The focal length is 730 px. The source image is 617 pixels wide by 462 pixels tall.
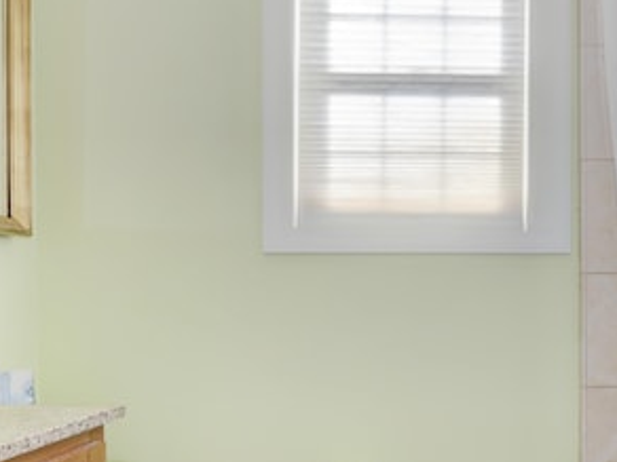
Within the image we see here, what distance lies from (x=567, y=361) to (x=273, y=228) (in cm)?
88

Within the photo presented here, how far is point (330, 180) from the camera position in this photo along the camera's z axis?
204 centimetres

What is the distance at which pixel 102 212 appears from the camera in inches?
81.7

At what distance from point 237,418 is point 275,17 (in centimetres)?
109

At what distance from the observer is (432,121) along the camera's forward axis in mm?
2028

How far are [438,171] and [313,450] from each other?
0.84 metres

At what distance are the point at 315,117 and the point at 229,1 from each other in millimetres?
387

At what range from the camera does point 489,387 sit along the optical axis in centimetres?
194

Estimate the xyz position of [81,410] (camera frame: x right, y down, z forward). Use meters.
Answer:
(-0.33, 0.27, 1.10)

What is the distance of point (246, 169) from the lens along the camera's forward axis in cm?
205

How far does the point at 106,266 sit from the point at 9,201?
29 cm

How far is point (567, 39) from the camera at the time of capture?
2001 millimetres

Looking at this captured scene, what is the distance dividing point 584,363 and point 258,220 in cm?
97

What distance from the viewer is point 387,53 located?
2053 mm

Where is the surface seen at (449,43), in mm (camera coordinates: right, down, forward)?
(391, -512, 2038)

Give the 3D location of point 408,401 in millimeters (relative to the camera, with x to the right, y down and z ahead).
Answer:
(276, 469, 1954)

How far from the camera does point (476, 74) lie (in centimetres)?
203

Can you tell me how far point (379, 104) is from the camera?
2046 millimetres
